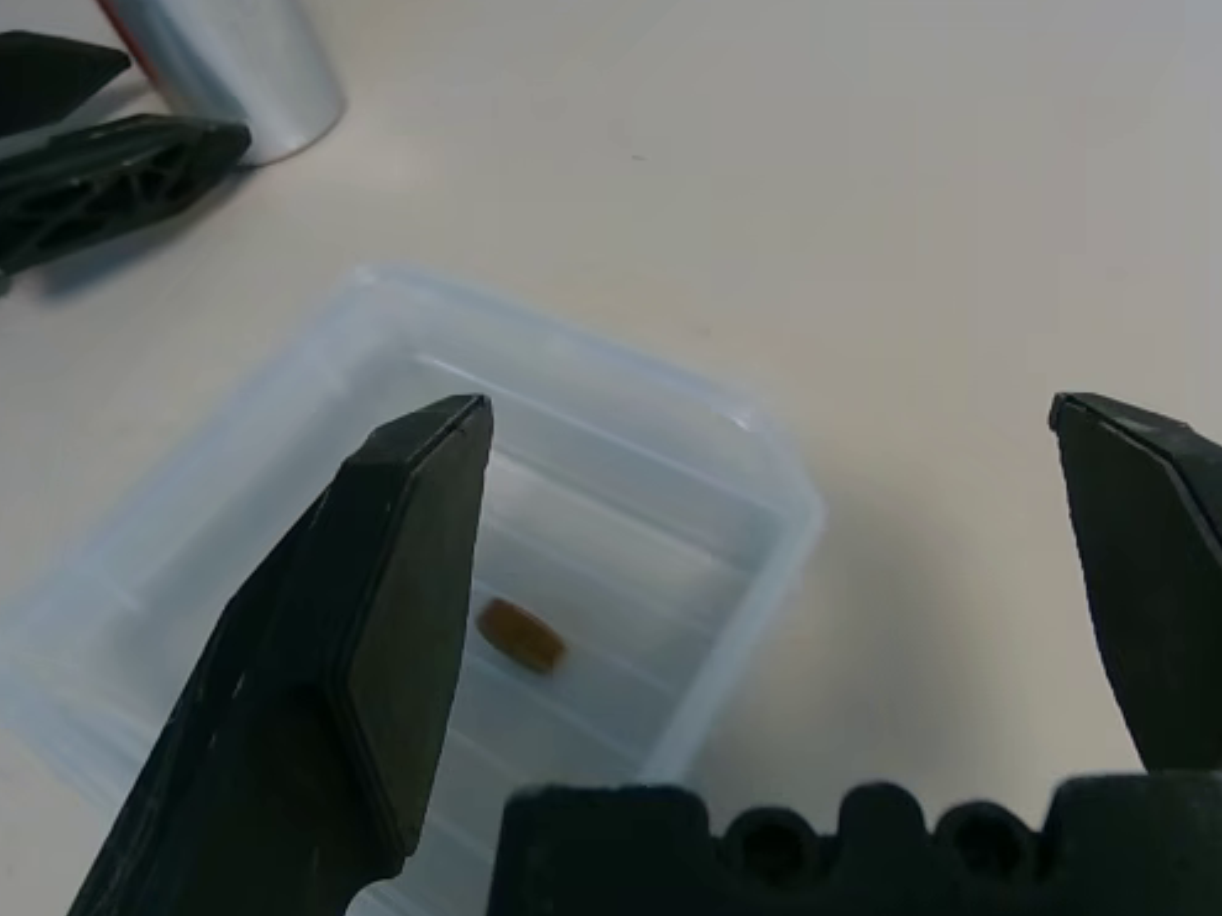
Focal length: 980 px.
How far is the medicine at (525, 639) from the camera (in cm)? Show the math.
Physical size ≈ 1.9 cm
Opposite edges: (482, 610), (560, 662)
Apparent size = √((560 − 482)² + (662 − 610)²) = 94 px
Distance from the camera = focal length × physical size / apparent size = 980 × 1.9 / 94 = 19.8 cm
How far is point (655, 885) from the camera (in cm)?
5.9
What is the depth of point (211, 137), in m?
0.29
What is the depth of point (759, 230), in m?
0.26
